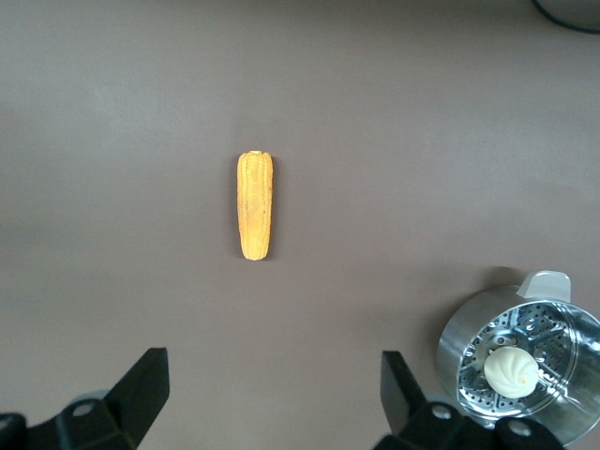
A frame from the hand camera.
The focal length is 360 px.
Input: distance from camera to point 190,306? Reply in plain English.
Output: Point 190,306 appears at a camera distance of 57.4cm.
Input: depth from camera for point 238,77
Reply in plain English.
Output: The distance from the camera to point 238,77 is 52.8cm.
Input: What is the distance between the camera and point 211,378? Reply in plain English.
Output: Point 211,378 lies at roughly 59.3cm from the camera.
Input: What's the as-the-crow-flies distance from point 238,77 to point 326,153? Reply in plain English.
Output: distance from point 238,77 to point 326,153 is roughly 17.0cm
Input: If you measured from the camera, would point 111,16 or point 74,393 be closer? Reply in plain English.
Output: In the comparison between point 111,16 and point 74,393, the closer to the camera is point 111,16.
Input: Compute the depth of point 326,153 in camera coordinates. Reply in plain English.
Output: The range from the camera to point 326,153 is 54.7cm.
